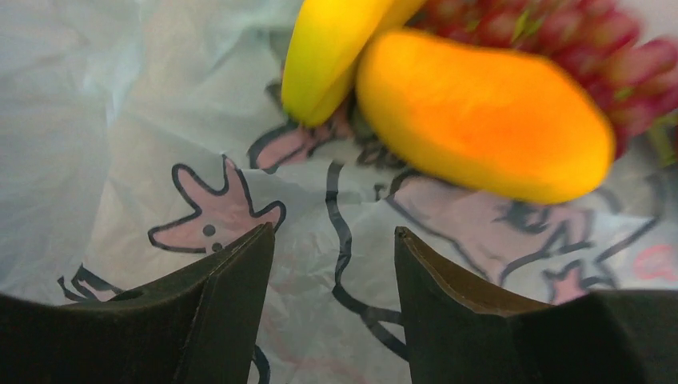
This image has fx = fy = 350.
To bring the yellow-orange mango to the banana, is the motion to the right or to the left in the image?
left

Is the yellow-orange mango too wide for the jaws at an opening of 2 cm? Reply YES or NO.
YES

Answer down or up: on screen, which way is the banana from the yellow-orange mango?
up

